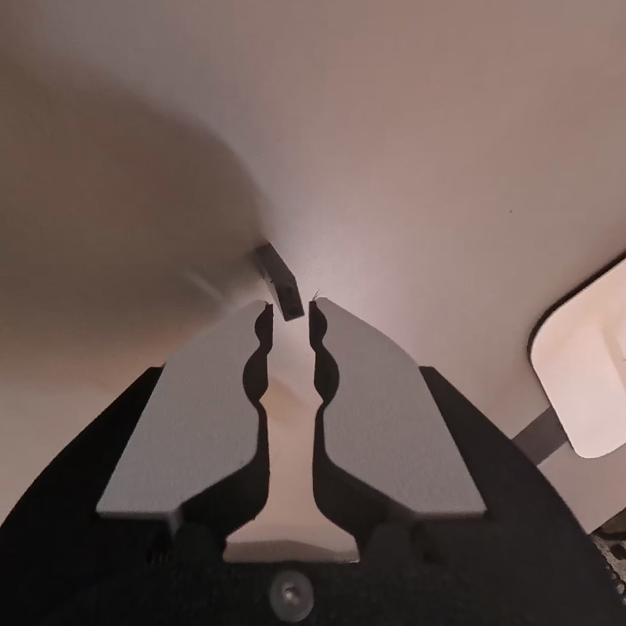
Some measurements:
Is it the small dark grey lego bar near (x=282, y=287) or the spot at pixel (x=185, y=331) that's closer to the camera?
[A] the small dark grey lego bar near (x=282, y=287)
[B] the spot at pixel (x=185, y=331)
A
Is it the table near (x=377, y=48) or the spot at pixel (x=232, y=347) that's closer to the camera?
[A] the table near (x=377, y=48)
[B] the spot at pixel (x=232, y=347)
B
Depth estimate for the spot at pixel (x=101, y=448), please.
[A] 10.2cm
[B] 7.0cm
B
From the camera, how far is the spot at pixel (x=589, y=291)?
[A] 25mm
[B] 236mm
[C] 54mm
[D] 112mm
B
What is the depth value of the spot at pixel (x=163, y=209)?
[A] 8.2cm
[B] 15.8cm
B
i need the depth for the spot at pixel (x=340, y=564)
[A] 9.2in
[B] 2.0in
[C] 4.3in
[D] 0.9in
B
